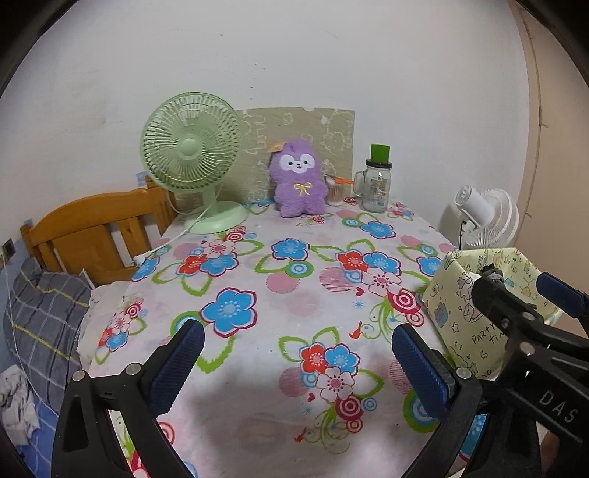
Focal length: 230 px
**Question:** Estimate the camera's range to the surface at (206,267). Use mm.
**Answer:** around 391 mm

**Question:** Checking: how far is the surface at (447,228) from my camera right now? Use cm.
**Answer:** around 84.2 cm

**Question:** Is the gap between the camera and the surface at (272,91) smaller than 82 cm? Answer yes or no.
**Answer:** yes

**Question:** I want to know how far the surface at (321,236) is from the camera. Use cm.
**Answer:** around 48.2 cm

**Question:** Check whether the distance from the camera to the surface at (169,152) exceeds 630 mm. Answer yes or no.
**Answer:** no

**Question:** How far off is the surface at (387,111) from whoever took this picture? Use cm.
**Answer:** around 56.5 cm

